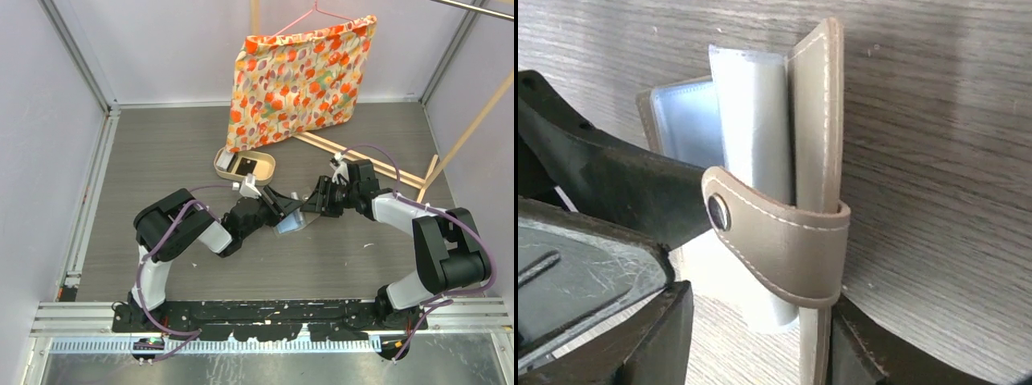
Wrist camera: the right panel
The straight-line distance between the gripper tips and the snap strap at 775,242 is 43 millimetres.
